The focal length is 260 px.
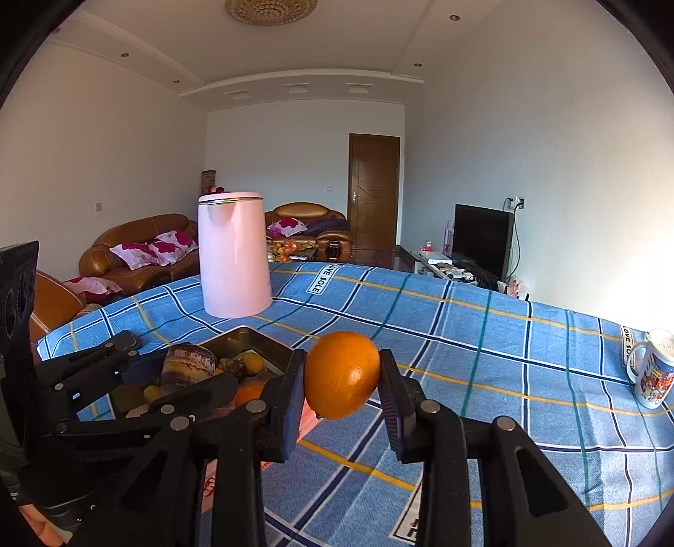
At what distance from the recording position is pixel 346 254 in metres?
3.37

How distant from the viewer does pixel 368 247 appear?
14.737 ft

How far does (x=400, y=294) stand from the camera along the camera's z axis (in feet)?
1.43

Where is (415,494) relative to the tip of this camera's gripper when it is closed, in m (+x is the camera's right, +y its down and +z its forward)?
(0.057, 0.122, 0.019)

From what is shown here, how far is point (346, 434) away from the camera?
0.694 ft

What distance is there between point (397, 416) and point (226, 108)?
5083 millimetres

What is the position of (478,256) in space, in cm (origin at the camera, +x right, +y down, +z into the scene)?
(98.8, -24.2, 165.0)

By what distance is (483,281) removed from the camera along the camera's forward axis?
5.124 feet

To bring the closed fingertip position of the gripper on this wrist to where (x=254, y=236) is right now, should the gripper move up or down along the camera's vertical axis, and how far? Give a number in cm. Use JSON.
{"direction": "up", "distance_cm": 12.7}

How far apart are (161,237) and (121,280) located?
1.08 metres

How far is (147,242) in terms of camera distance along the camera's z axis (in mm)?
2158

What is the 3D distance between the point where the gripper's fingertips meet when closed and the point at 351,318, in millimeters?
297

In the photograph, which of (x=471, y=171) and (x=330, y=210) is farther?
(x=330, y=210)

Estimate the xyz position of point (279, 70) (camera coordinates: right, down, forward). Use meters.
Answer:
(-0.845, -3.082, 2.589)

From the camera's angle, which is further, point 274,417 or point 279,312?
point 279,312

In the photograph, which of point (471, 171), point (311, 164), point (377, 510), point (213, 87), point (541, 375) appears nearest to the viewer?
point (377, 510)

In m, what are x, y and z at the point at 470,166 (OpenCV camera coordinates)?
(1.163, -1.098, 1.907)

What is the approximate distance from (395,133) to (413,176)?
1005mm

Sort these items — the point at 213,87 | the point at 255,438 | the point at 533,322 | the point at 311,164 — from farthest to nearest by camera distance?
the point at 311,164, the point at 213,87, the point at 533,322, the point at 255,438

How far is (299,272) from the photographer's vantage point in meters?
0.55

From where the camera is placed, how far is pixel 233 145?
3670mm

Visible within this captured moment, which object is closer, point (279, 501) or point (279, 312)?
point (279, 501)

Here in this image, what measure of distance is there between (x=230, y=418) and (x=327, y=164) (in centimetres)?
439.6

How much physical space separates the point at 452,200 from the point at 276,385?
2.73 meters

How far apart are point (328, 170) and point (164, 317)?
13.452ft

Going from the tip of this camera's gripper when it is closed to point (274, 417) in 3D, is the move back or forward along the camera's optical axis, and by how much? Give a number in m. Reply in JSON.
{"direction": "back", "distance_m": 0.055}

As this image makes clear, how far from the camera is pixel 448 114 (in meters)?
2.14
